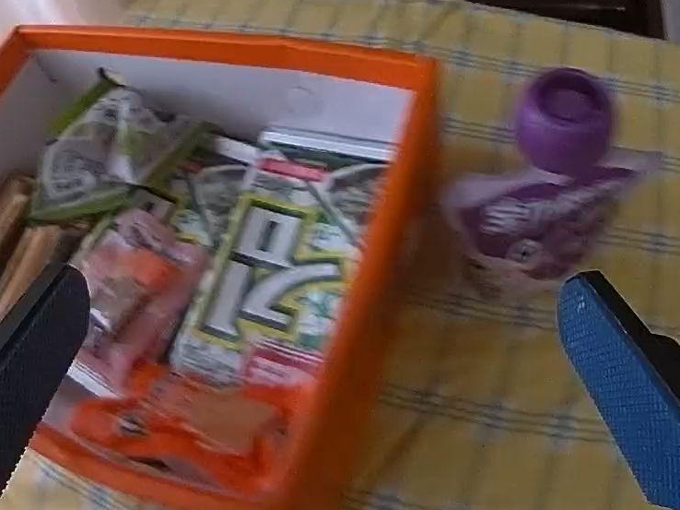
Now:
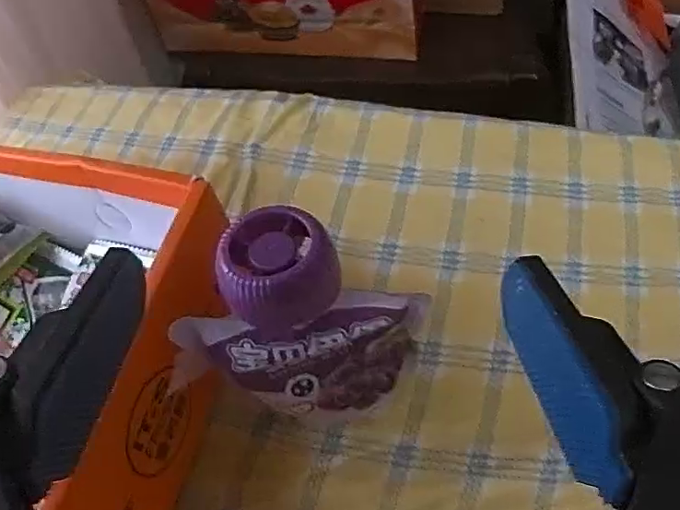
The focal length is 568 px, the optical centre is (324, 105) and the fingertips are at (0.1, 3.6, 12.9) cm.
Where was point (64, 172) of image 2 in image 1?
[260, 54]
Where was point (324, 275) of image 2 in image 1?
[606, 131]
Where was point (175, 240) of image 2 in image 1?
[417, 115]
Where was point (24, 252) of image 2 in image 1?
[187, 142]
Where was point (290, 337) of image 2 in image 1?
[549, 193]
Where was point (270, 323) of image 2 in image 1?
[570, 170]
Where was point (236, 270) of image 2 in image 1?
[545, 117]
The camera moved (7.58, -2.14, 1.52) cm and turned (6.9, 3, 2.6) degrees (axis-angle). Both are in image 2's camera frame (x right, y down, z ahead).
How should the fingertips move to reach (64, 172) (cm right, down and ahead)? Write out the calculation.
Same point in image 1: (260, 54)
Lens distortion: too large to triangulate
Depth ≈ 23.4 cm
Right of the camera ≈ -11.6 cm
Down from the camera ≈ 3.0 cm
Offset = (right, down, depth) − fingertips = (-11.6, 3.0, 23.4) − (0.1, 3.6, 12.9) = (-11.7, -0.6, 10.5) cm
Between the fingers? no
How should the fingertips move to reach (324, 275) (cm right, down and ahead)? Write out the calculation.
Same point in image 1: (606, 131)
Lens distortion: too large to triangulate
Depth ≈ 13.6 cm
Right of the camera = (x − centre x) × depth ÷ focal length = (324 − 324) × 13.6 ÷ 568 = 0.0 cm
Down from the camera = (y − centre y) × depth ÷ focal length = (275 − 105) × 13.6 ÷ 568 = 4.1 cm
Offset = (right, down, depth) − fingertips = (0.0, 4.1, 13.6) − (0.1, 3.6, 12.9) = (-0.1, 0.5, 0.7) cm
Between the fingers? maybe
